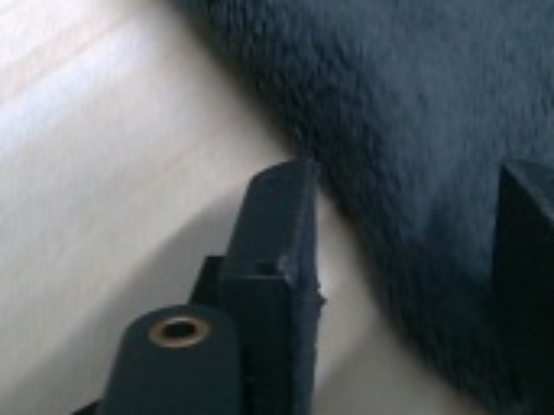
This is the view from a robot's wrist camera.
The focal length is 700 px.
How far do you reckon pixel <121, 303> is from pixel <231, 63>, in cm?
4.1cm.
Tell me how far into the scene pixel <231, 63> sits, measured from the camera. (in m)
0.115m.
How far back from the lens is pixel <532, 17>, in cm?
12.7cm.
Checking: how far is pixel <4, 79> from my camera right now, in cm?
11.5cm.
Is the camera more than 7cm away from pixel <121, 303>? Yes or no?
Yes.
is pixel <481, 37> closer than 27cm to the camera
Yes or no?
Yes.
